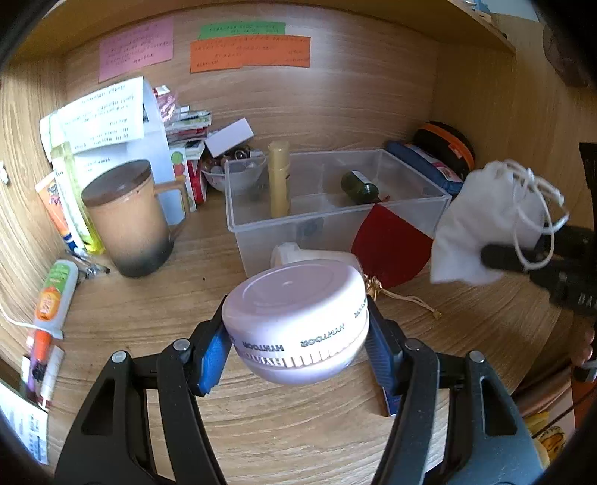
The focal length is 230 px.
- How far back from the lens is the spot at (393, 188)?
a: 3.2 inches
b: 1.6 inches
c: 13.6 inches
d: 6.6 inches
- c
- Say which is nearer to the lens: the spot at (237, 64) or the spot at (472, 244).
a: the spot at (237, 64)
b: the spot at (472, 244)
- b
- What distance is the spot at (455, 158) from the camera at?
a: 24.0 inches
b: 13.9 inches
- b
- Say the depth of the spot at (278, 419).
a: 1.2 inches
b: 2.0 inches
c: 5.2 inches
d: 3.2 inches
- c
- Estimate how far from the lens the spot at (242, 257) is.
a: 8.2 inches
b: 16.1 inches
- a
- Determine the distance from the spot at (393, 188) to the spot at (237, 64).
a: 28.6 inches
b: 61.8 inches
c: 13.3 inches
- c
